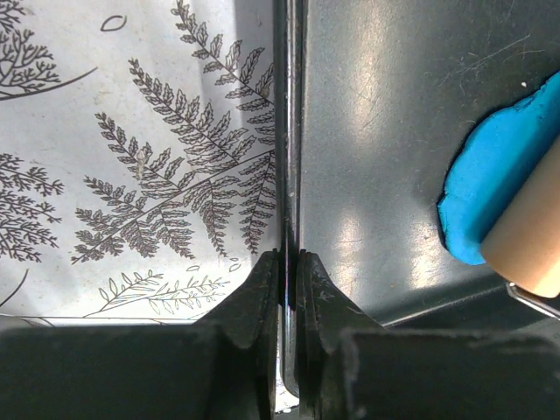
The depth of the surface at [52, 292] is 0.136 m.
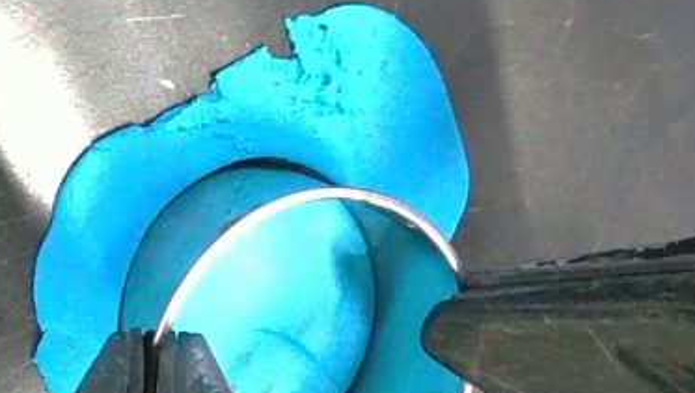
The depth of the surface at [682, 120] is 0.208 m.
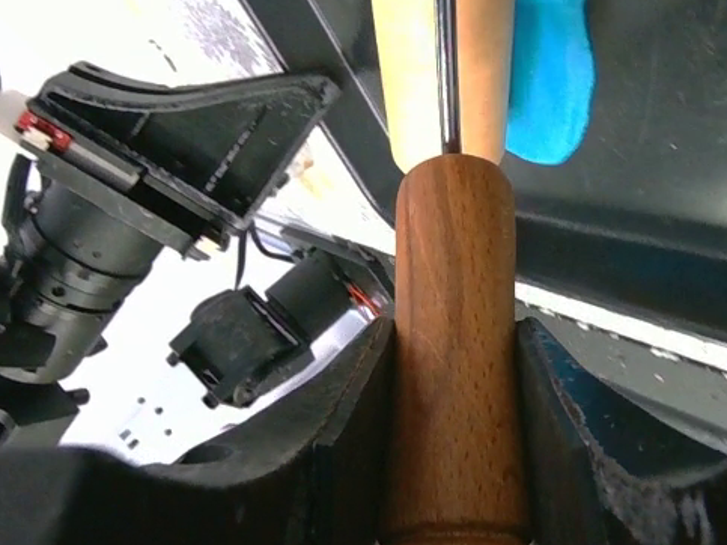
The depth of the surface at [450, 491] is 0.103 m.
